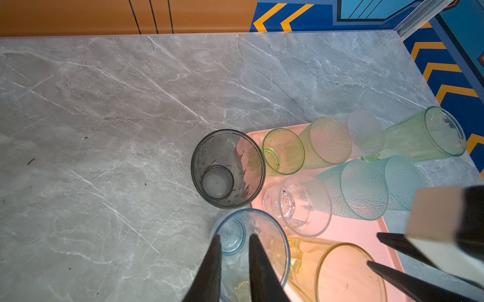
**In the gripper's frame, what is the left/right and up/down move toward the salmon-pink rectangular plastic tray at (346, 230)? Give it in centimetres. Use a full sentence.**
To center the salmon-pink rectangular plastic tray at (346, 230) on the tool axis, the gripper moves 22.1 centimetres right and 20.3 centimetres down.

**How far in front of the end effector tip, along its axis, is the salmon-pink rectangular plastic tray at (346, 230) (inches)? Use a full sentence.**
The along-axis distance from the fingertips to the salmon-pink rectangular plastic tray at (346, 230) works out to 6.7 inches.

